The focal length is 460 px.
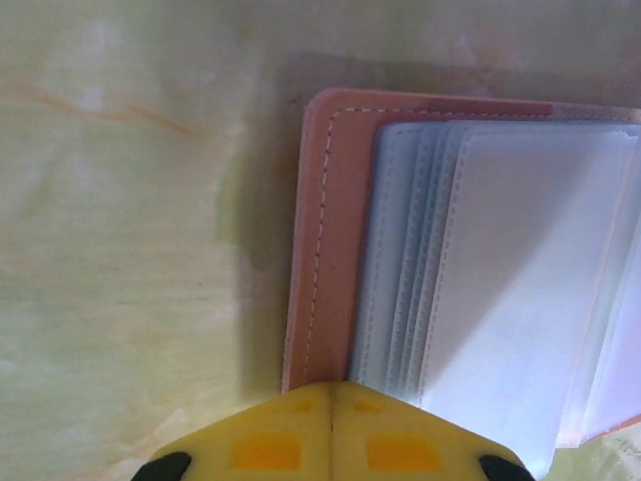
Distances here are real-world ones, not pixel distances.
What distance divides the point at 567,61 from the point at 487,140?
4.3 cm

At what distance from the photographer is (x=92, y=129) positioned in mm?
62

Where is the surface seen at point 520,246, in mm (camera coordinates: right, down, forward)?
(40, 1, 93)

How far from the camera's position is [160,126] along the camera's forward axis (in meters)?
0.066

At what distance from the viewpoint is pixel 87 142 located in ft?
0.204

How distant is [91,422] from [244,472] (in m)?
0.030

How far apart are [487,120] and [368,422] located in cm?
5.6

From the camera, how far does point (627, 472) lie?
0.207 meters

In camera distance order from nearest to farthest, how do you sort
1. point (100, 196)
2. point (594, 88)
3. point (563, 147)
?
point (100, 196) < point (563, 147) < point (594, 88)

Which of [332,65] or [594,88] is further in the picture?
[594,88]

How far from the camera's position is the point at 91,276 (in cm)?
6.8

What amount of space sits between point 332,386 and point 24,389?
0.164 ft

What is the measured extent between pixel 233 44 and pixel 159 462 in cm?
6.0

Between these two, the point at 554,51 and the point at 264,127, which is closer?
the point at 264,127

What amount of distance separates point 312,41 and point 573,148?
5.6 cm

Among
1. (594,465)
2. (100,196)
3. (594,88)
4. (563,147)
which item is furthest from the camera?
(594,465)

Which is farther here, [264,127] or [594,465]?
[594,465]

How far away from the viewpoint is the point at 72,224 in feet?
0.211

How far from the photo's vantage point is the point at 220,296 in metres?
0.079

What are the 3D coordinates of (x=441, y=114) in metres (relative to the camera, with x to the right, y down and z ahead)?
(0.021, -0.022, 0.080)

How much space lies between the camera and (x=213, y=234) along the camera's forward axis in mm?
75

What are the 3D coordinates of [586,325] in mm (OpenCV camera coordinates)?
(67, 21, 115)

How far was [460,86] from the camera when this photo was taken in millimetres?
90
